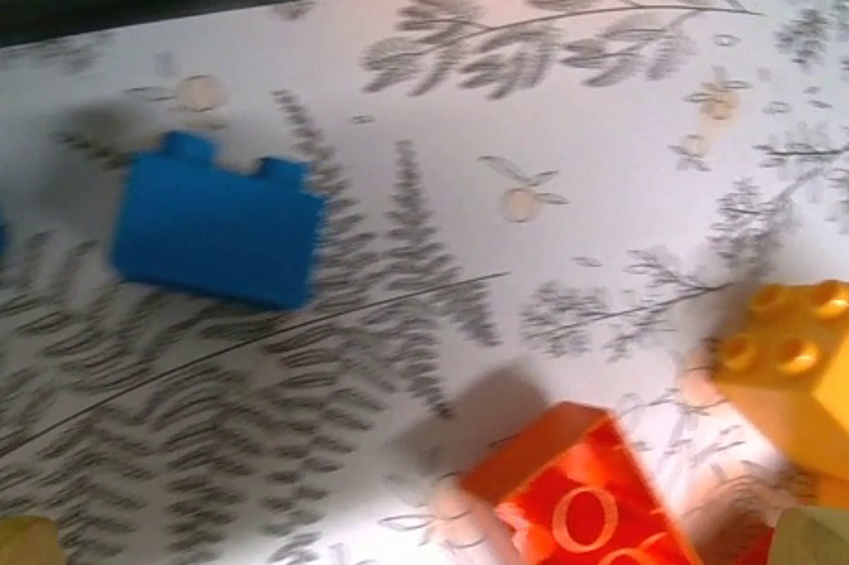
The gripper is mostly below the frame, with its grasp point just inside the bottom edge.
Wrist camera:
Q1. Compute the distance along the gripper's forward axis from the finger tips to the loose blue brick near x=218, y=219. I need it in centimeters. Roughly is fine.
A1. around 4 centimeters

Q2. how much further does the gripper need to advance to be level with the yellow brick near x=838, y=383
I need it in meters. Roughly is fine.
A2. around 0.06 meters

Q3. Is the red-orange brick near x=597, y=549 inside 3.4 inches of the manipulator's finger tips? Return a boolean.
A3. true

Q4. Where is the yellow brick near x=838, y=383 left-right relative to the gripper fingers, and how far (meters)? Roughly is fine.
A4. 0.09 meters right

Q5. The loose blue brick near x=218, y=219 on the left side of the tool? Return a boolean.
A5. true

